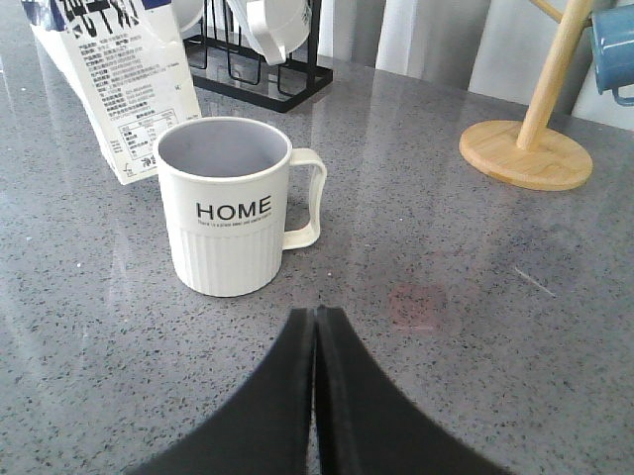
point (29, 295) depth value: 0.321 m
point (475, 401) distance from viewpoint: 0.283 m
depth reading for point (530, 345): 0.318 m
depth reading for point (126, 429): 0.254 m
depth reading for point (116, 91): 0.327 m
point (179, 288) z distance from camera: 0.334 m
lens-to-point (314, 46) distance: 0.613 m
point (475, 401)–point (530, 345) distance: 0.063 m
